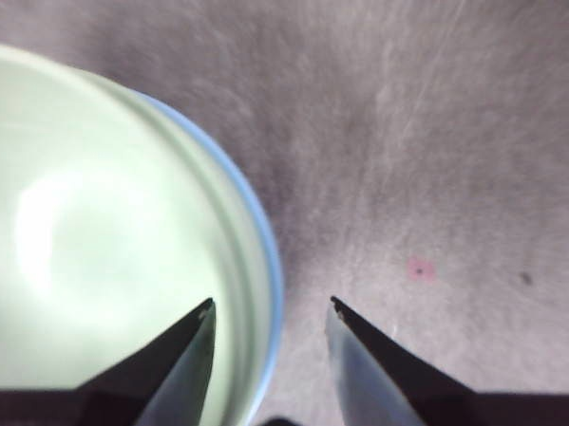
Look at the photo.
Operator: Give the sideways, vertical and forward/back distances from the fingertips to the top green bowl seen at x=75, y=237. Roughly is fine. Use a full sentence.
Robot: For the tool tip to get to the top green bowl seen at x=75, y=237, move it 84mm to the left, 1mm up and 55mm forward.
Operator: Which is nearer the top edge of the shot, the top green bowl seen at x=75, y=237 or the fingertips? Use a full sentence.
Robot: The top green bowl seen at x=75, y=237 is closer to the top edge than the fingertips.
